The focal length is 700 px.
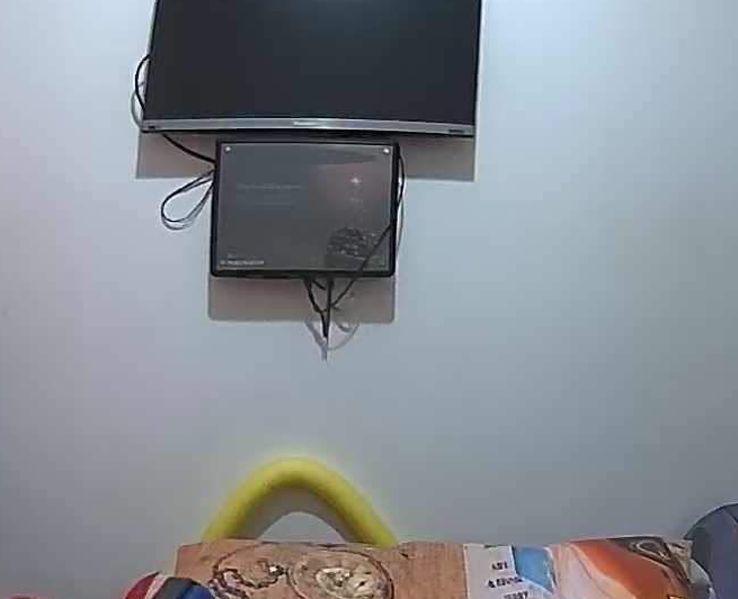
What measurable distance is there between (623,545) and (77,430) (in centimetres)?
122.1

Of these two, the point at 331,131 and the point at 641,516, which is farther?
the point at 641,516

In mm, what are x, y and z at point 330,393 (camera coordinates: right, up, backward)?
(-88, -208, -1548)

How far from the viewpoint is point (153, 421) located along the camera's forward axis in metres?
1.516

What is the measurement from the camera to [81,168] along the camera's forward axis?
148.1cm

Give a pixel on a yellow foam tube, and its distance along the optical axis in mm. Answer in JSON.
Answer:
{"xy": [295, 476], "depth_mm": 1506}

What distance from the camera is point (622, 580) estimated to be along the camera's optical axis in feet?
2.428

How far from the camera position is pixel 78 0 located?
4.799ft

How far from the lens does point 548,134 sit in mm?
1560

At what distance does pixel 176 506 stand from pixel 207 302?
47.3cm

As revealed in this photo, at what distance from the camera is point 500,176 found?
5.108 ft

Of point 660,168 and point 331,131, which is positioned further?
point 660,168

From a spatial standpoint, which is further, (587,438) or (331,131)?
(587,438)

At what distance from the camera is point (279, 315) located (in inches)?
60.35

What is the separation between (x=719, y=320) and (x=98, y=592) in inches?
67.76

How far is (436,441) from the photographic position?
5.152 feet

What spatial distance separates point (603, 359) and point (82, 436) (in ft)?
4.110

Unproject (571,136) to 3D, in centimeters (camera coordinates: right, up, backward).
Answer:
(46.6, 39.5, -156.6)
